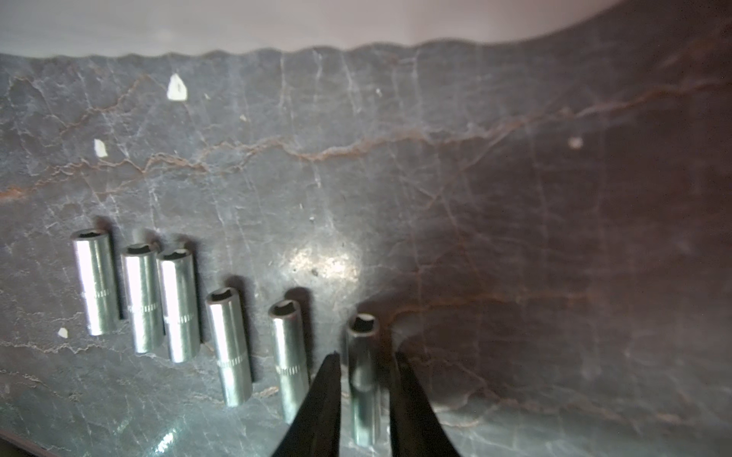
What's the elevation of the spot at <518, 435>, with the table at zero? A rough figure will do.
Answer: 0 millimeters.
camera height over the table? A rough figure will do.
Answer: 81 millimeters.
